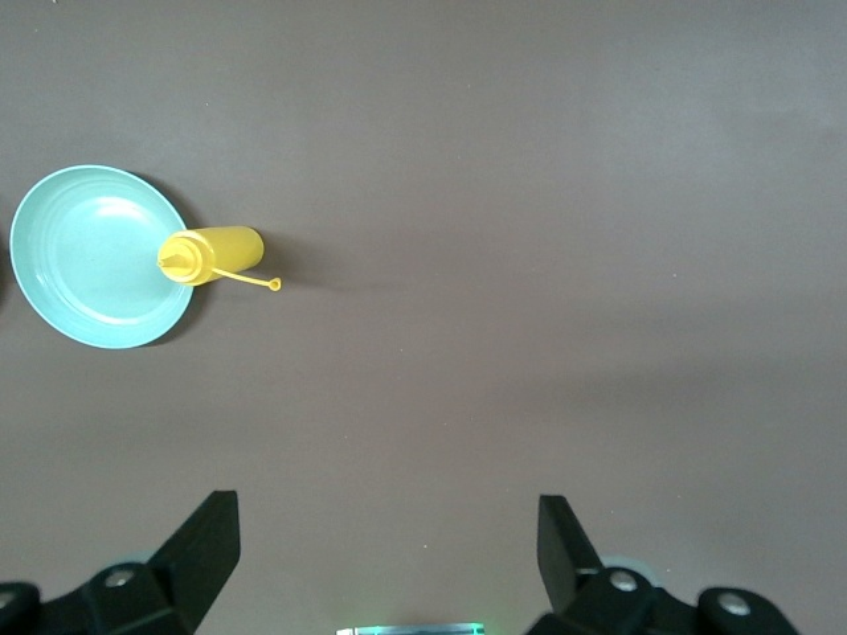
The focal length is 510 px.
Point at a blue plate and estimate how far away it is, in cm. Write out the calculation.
Location: (93, 225)
Edges: (89, 166), (109, 349)
Size in the image = sqrt((109 - 89)**2 + (349 - 166)**2) = 184 px
True size ~ 19.9 cm
Depth = focal length * true size / size in the image = 510 * 19.9 / 184 = 55.2 cm
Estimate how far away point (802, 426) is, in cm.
61.9
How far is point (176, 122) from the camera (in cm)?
54.3
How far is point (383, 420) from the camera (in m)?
0.617
